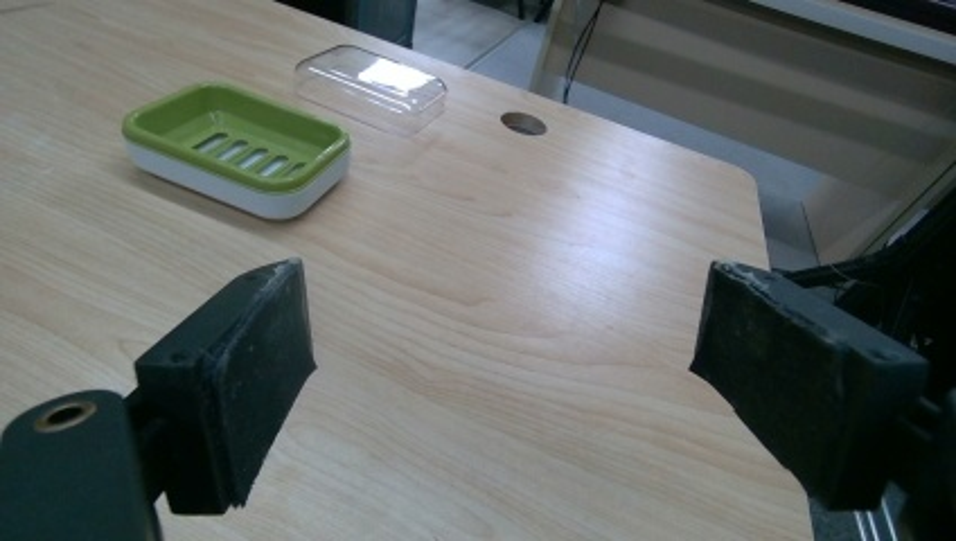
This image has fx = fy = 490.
closest to lens, the green soap dish or the lid at pixel x=352, y=82:
the green soap dish
the green soap dish breadth:
13.3 centimetres
the lid at pixel x=352, y=82 real-world length:
13.4 centimetres
range the lid at pixel x=352, y=82 to the green soap dish at pixel x=217, y=140:
13.5 centimetres
